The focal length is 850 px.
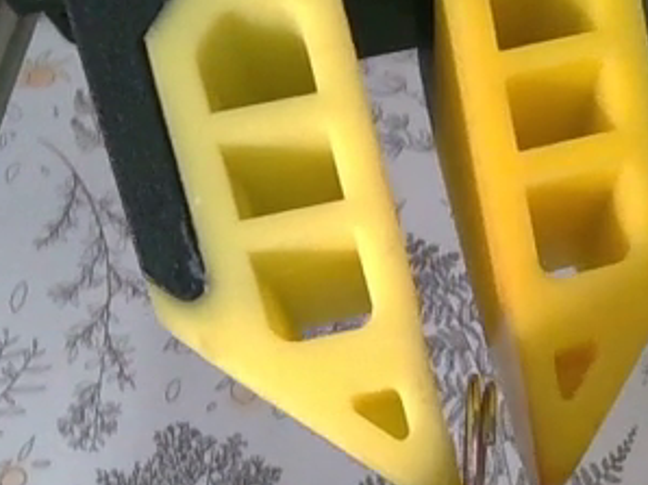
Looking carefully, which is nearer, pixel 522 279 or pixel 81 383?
pixel 522 279

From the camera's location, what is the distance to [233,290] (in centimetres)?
8.9

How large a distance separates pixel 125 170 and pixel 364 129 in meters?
0.025

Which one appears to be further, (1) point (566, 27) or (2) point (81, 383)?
(2) point (81, 383)

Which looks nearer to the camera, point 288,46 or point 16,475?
point 288,46

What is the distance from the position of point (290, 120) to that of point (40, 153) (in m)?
0.275

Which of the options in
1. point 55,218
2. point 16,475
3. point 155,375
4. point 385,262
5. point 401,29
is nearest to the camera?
point 385,262

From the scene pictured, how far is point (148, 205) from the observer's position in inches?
3.53

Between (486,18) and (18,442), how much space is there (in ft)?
0.758

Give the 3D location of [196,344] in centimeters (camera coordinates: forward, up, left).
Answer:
(9.1, -1.1, 1.3)

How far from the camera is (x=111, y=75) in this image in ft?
0.295

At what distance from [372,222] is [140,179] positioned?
0.024 metres

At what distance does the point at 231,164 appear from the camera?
0.298 feet

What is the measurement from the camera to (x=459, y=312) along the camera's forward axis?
0.310 m

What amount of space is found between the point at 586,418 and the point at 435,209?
0.814 ft

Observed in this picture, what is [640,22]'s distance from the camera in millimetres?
87

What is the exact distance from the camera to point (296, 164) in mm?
92

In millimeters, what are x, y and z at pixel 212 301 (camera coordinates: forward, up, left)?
(90, -6, 11)

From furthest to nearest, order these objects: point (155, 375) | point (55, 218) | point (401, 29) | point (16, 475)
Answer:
point (55, 218) → point (155, 375) → point (16, 475) → point (401, 29)

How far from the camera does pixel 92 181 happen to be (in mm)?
335

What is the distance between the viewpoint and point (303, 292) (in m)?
0.095

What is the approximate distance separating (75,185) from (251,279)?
260mm

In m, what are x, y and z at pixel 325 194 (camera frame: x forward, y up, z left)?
(0.096, 0.005, 0.000)
